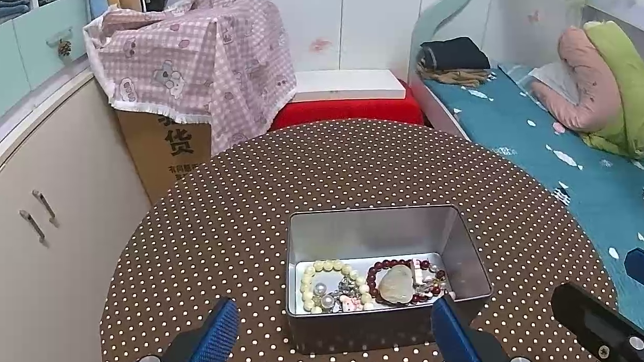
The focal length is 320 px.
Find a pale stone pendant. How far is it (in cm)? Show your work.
Position in the image: (396, 284)
Endpoints: (377, 285), (413, 283)
Span in pixels = sqrt((413 - 377)**2 + (285 - 283)**2) = 36 px
True span ~ 3.3 cm
Distance from the camera = focal length * true span / span in pixels = 320 * 3.3 / 36 = 29.3 cm
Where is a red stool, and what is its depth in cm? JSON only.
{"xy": [347, 110], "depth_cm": 137.7}
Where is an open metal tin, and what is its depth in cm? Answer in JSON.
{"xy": [305, 229], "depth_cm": 27.3}
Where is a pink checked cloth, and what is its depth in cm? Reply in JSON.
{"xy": [197, 53], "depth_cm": 75.2}
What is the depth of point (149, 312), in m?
0.26
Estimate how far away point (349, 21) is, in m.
1.41
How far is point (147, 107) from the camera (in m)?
0.84
